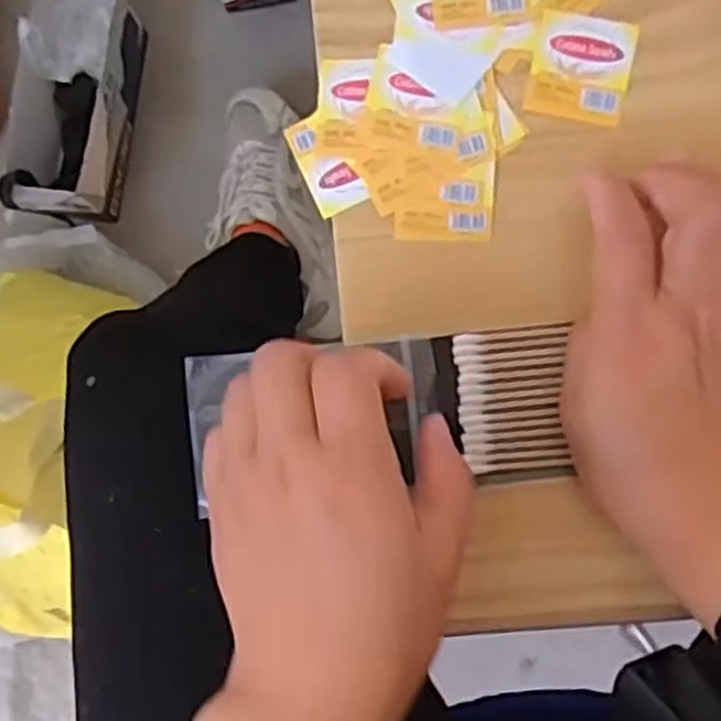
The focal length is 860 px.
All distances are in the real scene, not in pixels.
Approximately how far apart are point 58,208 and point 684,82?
0.65m

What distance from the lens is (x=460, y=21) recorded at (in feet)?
1.21

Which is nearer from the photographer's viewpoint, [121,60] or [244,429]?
[244,429]

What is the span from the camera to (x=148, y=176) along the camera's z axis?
949mm

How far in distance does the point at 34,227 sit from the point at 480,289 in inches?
28.53

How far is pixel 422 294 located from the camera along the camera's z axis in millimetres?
356

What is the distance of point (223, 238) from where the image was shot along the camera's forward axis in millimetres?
817

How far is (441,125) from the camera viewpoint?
0.36 meters

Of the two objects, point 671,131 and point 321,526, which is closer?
point 321,526

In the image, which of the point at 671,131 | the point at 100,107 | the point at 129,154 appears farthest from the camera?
the point at 129,154

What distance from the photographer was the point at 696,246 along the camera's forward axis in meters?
0.31

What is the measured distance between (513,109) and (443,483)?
16.6cm

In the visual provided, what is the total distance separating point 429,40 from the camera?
14.46 inches

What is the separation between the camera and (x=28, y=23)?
33.74 inches

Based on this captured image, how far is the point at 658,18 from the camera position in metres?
0.37

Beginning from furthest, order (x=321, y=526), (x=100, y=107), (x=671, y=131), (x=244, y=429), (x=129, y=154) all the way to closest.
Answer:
(x=129, y=154)
(x=100, y=107)
(x=671, y=131)
(x=244, y=429)
(x=321, y=526)

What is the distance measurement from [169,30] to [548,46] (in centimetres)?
69.3

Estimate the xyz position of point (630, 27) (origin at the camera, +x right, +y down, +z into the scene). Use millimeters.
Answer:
(109, -135, 365)

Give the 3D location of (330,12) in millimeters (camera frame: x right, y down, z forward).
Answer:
(-13, -149, 377)

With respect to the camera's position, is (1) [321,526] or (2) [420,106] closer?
(1) [321,526]

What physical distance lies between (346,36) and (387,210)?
0.259 ft

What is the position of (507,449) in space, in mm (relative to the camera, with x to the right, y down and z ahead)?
(58, 35, 342)

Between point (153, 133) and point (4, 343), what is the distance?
35.7 cm
